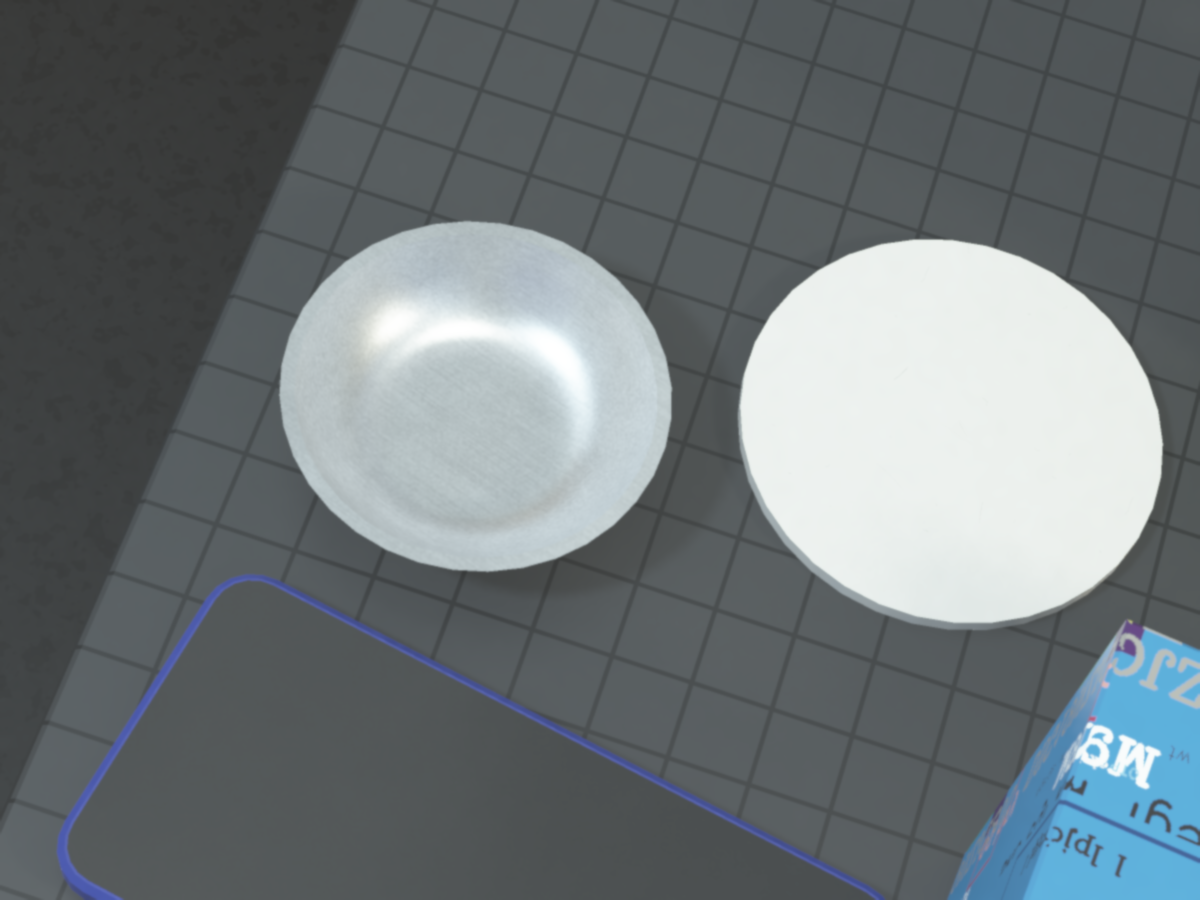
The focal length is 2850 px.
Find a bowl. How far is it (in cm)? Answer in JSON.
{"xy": [475, 396], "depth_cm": 60.5}
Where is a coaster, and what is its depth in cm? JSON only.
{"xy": [949, 434], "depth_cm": 61.2}
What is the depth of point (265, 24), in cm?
136.0
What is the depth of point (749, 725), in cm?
58.3
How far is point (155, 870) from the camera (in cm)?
54.9
